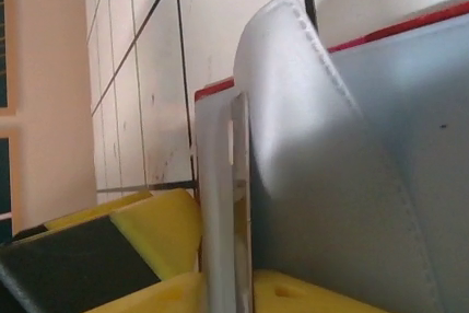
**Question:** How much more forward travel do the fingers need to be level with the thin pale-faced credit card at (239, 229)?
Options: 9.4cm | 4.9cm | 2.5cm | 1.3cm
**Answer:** 1.3cm

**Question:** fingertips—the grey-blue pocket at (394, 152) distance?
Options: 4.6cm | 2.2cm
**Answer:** 4.6cm

